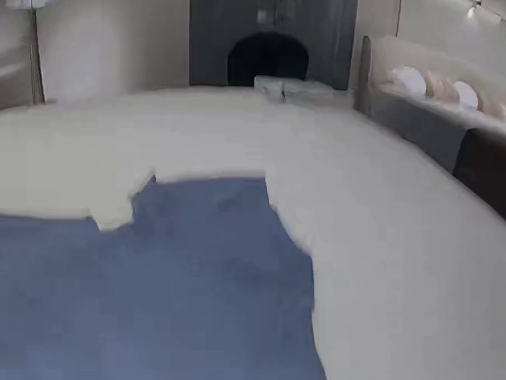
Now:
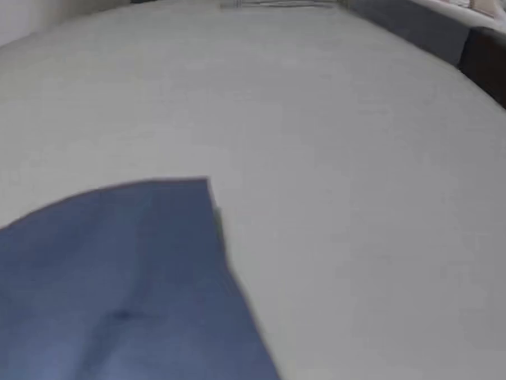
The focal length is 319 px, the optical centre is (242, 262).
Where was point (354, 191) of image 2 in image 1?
[329, 192]
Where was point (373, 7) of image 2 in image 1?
[389, 113]
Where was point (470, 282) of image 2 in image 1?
[378, 223]
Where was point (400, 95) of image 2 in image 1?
[369, 163]
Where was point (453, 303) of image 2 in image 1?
[367, 226]
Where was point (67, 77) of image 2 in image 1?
[174, 129]
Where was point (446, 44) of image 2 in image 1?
[444, 147]
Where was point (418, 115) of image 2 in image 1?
[376, 172]
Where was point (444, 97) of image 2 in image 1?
[399, 166]
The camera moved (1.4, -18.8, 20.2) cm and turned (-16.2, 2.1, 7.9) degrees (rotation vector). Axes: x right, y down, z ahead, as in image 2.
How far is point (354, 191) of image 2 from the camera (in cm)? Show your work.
Same point in image 1: (329, 192)
Lens distortion: too large to triangulate
Estimated depth ≈ 19.3 cm
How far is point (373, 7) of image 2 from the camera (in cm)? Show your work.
Same point in image 1: (389, 113)
Lens distortion: too large to triangulate
Estimated depth ≈ 156.2 cm
